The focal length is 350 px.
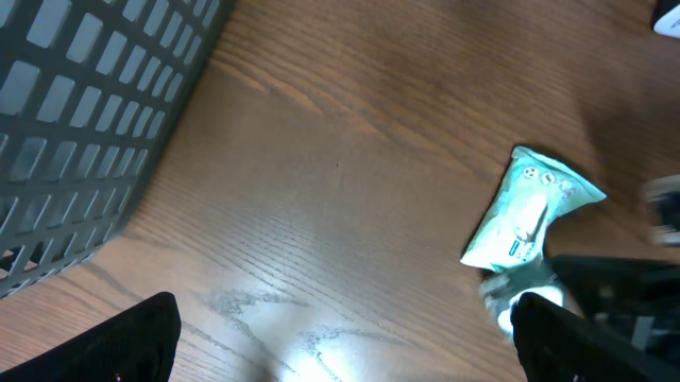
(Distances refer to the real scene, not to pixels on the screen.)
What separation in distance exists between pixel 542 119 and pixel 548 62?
2.22 inches

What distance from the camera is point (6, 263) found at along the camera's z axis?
0.205m

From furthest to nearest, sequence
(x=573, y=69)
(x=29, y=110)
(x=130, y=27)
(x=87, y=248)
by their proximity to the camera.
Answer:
(x=573, y=69) > (x=87, y=248) > (x=130, y=27) > (x=29, y=110)

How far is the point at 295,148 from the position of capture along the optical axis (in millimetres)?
340

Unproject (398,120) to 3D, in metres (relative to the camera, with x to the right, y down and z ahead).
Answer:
(0.056, -0.070, 0.338)

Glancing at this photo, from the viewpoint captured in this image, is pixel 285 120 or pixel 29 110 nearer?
pixel 29 110

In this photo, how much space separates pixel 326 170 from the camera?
1.118 ft

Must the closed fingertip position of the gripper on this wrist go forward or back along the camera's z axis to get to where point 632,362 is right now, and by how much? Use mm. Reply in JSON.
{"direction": "back", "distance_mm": 34}

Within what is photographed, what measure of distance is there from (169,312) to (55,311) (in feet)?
1.196

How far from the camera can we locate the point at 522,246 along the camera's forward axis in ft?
1.013

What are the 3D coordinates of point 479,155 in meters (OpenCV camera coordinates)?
(0.135, -0.036, 0.338)

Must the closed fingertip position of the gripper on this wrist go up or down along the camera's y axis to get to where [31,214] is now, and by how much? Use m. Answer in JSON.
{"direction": "up", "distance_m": 0.021}

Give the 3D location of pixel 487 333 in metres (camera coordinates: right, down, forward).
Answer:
(0.145, 0.142, 0.343)

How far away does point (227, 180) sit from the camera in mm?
342

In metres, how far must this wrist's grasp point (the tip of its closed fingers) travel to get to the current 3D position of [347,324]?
0.269

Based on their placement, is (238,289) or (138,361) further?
(238,289)

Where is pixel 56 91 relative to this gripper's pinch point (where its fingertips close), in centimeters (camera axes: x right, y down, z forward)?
(-14.3, -8.4, 7.6)

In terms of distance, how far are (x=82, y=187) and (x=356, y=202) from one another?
220 mm

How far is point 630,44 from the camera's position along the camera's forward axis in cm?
33.3

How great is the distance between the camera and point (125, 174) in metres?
0.285

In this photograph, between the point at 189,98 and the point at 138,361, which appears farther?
the point at 189,98

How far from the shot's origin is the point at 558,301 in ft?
0.938

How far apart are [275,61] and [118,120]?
0.516ft

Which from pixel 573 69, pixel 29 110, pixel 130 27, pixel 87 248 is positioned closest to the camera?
pixel 29 110

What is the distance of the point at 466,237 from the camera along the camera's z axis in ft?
1.118

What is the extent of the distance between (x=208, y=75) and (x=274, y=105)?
0.072 meters

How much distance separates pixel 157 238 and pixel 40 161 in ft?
0.572
